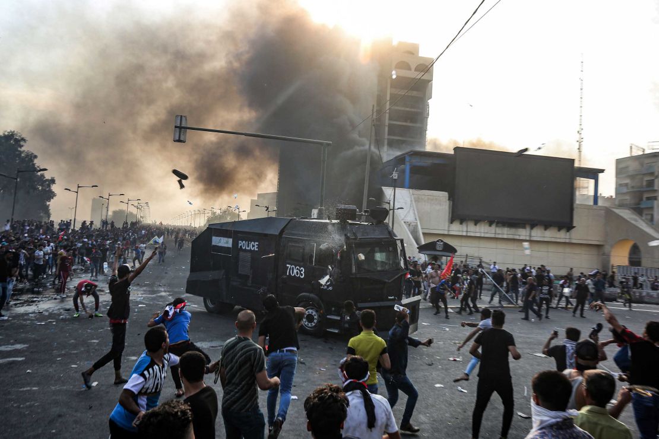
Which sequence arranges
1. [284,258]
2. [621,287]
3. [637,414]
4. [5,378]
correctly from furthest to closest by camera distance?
[621,287] > [284,258] > [5,378] > [637,414]

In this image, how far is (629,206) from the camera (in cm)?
6462

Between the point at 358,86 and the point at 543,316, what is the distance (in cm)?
4207

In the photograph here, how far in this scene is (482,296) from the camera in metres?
21.4

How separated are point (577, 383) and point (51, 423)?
19.1ft

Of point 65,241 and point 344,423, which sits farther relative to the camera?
point 65,241

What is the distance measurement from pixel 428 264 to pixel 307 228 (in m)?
15.0

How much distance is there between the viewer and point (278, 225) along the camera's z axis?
433 inches

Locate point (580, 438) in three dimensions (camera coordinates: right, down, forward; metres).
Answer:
(1.45, 1.26, 2.37)

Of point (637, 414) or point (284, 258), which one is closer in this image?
point (637, 414)

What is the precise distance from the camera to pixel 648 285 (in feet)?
78.2

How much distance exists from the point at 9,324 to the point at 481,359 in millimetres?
10730

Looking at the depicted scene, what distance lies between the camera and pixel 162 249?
91.7 ft

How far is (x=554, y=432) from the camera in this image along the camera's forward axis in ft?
7.94

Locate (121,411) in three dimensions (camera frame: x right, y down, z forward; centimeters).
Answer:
(-154, 143, 306)

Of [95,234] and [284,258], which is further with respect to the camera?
[95,234]

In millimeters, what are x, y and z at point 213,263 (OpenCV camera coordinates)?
(-3479, 1308, 12352)

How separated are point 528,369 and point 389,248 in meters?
3.85

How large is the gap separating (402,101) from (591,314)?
68443 mm

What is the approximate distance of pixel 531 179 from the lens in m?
41.2

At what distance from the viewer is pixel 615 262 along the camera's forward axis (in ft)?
132

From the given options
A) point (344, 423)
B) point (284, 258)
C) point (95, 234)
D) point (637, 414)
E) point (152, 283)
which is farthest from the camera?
point (95, 234)

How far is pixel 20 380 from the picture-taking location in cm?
630
